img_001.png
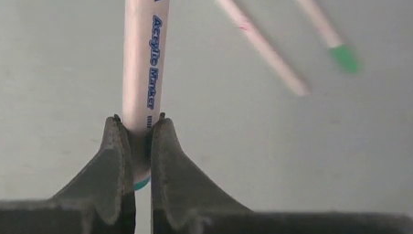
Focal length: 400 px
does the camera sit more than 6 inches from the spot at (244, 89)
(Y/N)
Y
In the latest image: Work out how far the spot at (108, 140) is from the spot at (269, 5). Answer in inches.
11.8
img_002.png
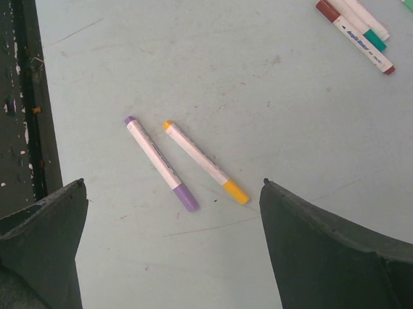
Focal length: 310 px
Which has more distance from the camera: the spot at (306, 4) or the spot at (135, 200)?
spot at (306, 4)
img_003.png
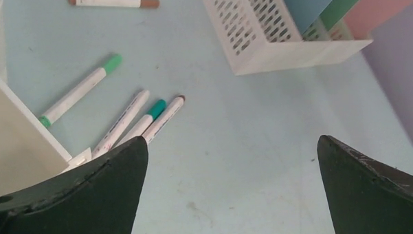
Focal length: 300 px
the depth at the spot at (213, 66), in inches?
18.1
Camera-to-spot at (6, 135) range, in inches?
11.6
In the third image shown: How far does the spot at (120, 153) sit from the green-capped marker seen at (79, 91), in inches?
9.7
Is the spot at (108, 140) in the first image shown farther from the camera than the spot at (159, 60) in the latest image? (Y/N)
N
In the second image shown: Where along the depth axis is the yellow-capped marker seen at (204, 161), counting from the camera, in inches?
13.4
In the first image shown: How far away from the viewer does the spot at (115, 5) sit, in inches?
13.2
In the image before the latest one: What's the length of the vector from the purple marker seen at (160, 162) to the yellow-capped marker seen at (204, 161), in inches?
1.9
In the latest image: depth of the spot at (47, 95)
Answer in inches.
13.1
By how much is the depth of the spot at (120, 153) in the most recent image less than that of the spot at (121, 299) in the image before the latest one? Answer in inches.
7.7
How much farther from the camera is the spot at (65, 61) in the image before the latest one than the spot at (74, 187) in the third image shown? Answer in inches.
9.8
